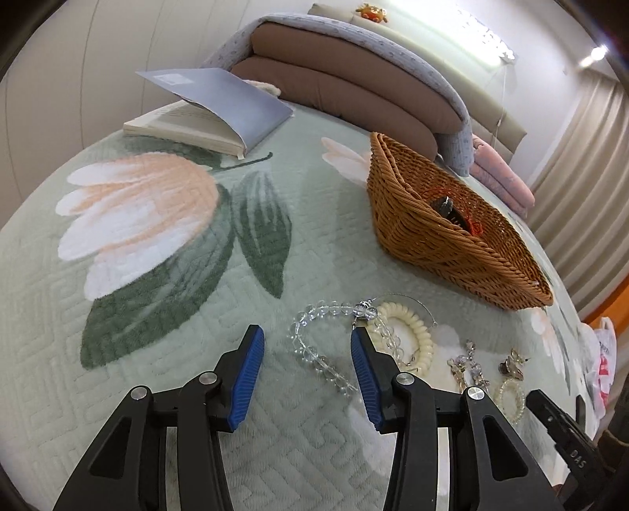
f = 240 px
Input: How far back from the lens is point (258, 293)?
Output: 137 mm
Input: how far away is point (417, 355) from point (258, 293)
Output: 109 mm
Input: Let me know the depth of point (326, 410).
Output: 106 mm
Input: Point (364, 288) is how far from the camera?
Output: 171 mm
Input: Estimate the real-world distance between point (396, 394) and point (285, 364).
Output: 62 mm
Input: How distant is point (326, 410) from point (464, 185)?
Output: 340 mm
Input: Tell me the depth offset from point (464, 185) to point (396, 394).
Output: -215 mm
